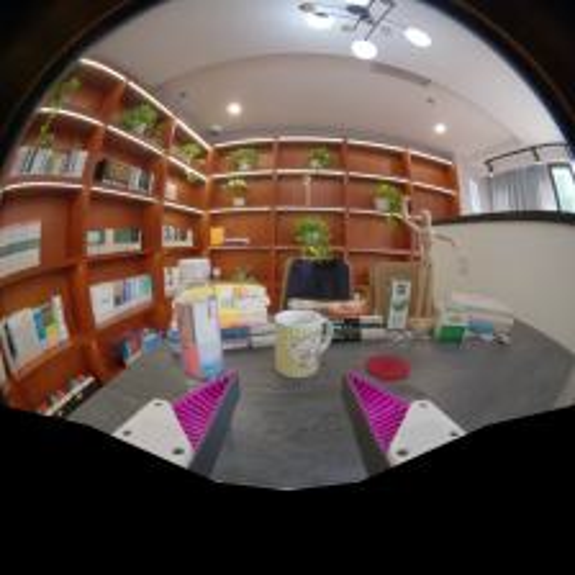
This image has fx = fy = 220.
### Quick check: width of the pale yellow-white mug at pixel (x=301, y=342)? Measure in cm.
8.1 cm.

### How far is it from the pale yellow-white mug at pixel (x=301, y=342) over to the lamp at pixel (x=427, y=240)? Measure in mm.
434 mm.

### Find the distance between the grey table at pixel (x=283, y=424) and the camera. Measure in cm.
23.9 cm.

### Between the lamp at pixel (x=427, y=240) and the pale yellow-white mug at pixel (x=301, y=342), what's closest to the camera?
The pale yellow-white mug.

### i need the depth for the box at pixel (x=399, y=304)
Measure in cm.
54.0 cm.

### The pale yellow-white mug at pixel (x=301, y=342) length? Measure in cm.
11.4 cm.

